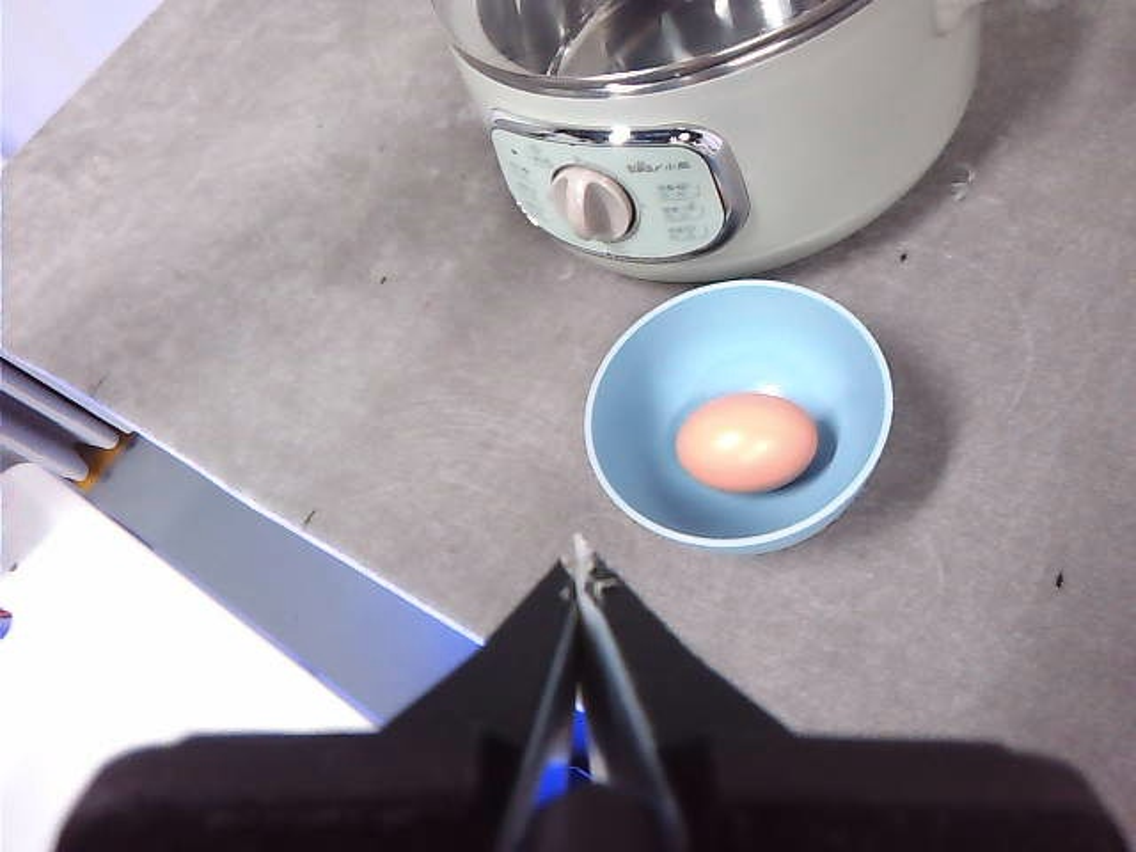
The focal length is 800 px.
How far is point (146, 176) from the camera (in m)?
0.644
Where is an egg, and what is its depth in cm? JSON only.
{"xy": [748, 441], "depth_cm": 32.7}
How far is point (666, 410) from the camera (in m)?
0.368
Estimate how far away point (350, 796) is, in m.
0.053
